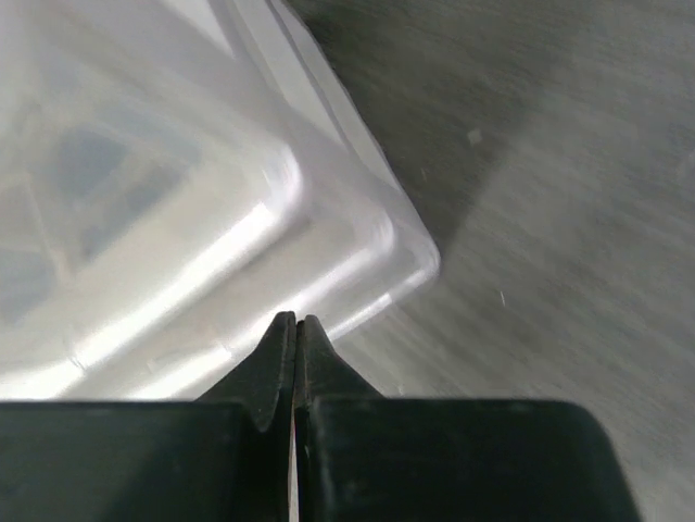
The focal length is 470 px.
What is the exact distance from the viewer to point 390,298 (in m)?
0.230

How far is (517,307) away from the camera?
20.7cm

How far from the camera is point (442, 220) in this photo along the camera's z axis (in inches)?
8.81

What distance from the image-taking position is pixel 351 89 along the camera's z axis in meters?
0.250

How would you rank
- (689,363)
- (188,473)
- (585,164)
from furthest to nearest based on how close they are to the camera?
(585,164), (689,363), (188,473)

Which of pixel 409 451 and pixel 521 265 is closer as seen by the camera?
pixel 409 451

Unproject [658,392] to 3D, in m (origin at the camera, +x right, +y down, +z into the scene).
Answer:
(0.116, 0.049, 0.185)

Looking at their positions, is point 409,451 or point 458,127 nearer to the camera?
point 409,451

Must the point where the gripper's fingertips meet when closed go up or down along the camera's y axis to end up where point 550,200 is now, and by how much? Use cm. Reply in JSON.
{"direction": "up", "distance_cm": 4.5}

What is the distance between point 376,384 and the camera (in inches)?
8.94

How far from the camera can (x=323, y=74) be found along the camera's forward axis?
25.7 cm

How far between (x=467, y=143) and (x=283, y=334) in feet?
0.478

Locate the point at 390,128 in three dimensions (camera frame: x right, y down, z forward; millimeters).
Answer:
(21, -66, 239)

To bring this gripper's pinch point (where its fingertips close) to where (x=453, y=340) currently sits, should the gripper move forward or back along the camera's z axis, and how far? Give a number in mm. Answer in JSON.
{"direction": "forward", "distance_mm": 67}

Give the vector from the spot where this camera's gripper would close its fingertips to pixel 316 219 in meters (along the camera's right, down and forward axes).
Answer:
(0.001, -0.042, 0.096)

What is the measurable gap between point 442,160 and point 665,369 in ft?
0.401

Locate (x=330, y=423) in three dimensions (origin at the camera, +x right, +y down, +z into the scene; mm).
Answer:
(-1, 12, 33)

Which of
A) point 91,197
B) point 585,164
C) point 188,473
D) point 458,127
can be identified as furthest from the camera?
point 91,197

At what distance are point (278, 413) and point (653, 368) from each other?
0.171 m

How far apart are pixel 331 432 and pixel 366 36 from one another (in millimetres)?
253

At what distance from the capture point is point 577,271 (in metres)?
0.200

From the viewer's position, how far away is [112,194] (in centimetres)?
28.4

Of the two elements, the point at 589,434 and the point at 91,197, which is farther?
the point at 91,197

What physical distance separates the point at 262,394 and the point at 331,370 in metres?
0.018

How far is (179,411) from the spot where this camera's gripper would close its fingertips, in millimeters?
116

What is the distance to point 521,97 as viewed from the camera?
216 millimetres

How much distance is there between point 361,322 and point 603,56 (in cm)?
15.5
